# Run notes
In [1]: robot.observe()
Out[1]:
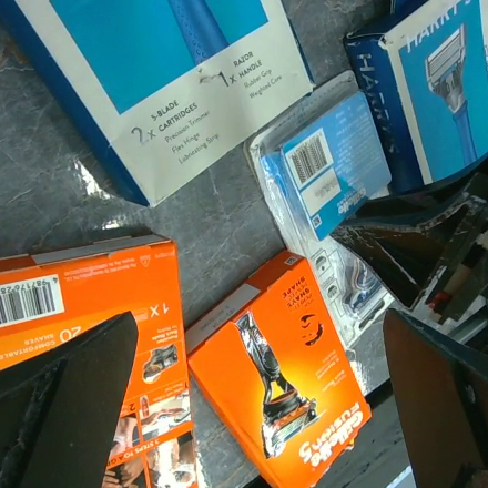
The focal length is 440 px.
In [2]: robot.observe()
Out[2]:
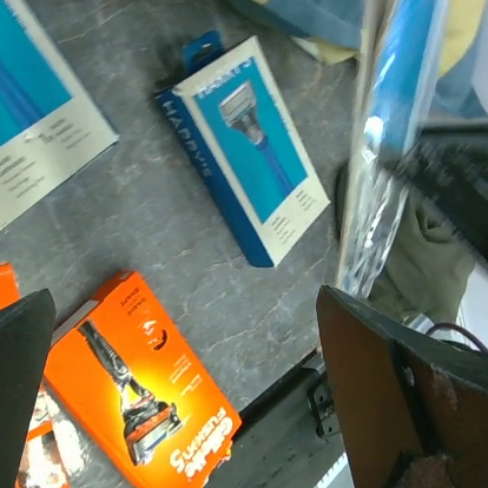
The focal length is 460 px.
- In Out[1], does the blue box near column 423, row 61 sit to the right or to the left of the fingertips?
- Right.
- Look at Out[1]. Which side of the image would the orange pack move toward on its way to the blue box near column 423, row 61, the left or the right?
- Right.
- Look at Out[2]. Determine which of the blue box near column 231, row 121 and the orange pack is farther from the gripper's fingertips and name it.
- The blue box.
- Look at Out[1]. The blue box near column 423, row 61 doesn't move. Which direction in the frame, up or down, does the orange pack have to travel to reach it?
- Up.
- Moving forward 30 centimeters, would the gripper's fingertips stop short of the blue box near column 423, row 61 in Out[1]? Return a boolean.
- False
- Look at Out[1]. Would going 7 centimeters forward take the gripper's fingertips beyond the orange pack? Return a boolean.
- True
